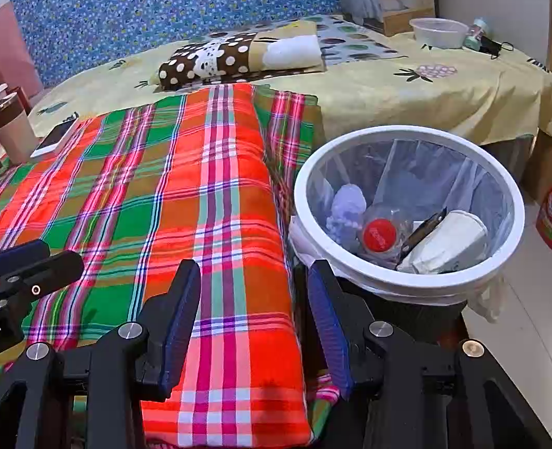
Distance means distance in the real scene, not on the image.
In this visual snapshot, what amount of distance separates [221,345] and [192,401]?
0.045 meters

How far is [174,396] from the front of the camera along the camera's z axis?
0.566 feet

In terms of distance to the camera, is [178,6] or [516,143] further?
[178,6]

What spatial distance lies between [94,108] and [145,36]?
0.656 m

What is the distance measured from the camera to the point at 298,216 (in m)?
0.286

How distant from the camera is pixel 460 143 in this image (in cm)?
33.4

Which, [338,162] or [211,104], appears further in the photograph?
[211,104]

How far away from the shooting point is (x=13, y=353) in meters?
0.184

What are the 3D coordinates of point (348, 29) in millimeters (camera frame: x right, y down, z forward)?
(319, -796, 1131)

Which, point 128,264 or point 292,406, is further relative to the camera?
point 128,264

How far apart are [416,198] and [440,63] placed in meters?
0.610

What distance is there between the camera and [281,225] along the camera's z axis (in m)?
0.325

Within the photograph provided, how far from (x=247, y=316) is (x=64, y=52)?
168.2 cm

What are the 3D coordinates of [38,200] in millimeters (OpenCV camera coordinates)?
(-343, -27, 370)

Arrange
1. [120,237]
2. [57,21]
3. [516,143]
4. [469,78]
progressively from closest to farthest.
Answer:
[120,237] → [469,78] → [516,143] → [57,21]

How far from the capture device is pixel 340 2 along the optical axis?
1248 millimetres

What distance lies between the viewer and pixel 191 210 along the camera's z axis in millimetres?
312

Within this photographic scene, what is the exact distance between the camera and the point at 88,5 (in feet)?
3.480

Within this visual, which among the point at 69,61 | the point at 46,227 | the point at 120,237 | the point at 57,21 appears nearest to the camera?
the point at 120,237

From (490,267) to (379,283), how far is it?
3.67 inches

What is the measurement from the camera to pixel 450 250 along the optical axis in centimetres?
25.3

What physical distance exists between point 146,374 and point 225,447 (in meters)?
0.123

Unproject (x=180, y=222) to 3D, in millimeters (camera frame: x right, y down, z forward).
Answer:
(-92, -1, 301)
